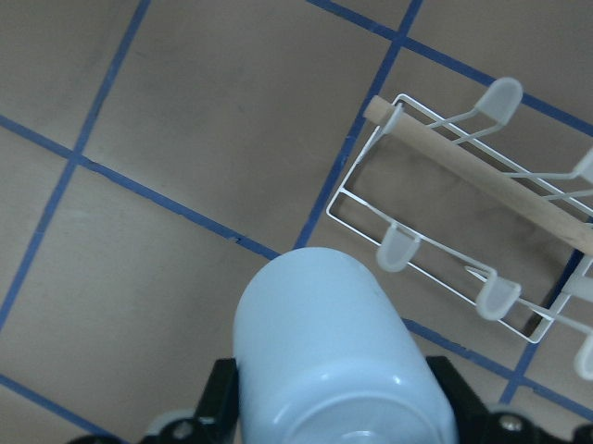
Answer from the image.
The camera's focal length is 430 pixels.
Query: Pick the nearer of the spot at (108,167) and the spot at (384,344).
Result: Closer: the spot at (384,344)
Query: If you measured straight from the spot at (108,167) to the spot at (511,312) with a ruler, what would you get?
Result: Estimated: 41.4 cm.
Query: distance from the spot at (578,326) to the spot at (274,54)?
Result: Estimated: 38.5 cm.
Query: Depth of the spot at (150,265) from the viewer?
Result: 42.4 cm from the camera.
